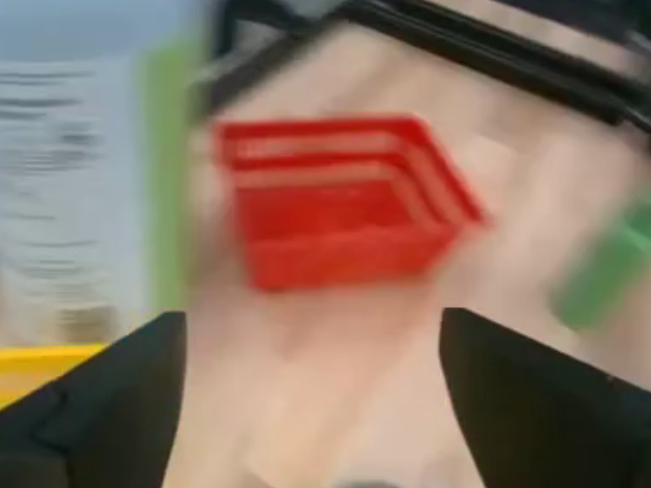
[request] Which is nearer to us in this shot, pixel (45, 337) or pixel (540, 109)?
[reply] Pixel (45, 337)
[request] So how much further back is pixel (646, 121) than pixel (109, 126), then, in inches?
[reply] Roughly 13.5 inches
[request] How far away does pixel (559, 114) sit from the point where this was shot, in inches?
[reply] Roughly 22.0 inches
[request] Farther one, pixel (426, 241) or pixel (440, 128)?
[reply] Pixel (440, 128)
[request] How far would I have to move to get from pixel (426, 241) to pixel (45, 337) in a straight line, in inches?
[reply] Roughly 8.6 inches
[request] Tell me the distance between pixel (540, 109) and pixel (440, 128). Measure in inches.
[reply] Roughly 4.7 inches
